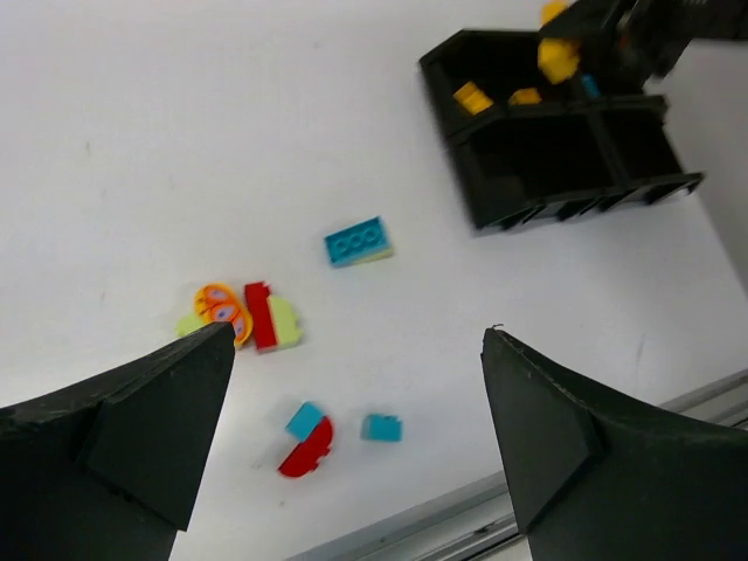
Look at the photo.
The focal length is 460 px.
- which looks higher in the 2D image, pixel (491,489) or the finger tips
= The finger tips
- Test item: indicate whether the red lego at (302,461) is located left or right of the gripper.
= left
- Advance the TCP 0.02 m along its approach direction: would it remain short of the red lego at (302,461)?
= Yes
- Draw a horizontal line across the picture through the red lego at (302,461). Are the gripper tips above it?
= Yes
